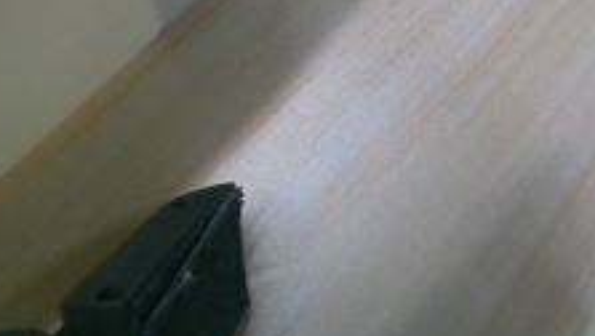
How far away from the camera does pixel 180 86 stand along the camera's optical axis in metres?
0.121

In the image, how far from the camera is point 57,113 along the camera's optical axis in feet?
0.361

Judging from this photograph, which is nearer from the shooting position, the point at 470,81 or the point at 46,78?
the point at 46,78

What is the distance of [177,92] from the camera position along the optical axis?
0.120m

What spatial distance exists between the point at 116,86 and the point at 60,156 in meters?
0.017

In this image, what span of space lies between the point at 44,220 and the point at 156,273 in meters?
0.050

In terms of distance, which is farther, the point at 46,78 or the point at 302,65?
the point at 302,65

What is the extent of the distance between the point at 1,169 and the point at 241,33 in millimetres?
51

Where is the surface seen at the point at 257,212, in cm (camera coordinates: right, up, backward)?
(-0.7, -0.8, -11.2)

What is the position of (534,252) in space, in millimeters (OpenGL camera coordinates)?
(47, -17, -110)

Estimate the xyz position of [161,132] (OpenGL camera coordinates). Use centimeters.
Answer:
(-2.5, 0.7, -11.7)

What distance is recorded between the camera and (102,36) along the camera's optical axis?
0.105m

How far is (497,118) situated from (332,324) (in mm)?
55

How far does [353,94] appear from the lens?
0.120 m

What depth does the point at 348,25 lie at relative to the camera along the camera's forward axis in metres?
0.126

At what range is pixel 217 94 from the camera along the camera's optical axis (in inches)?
4.73

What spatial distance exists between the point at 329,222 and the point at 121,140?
42 mm

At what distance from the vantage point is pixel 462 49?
4.91 inches

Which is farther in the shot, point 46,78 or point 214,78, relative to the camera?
point 214,78

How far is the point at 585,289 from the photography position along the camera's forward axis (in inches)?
4.22
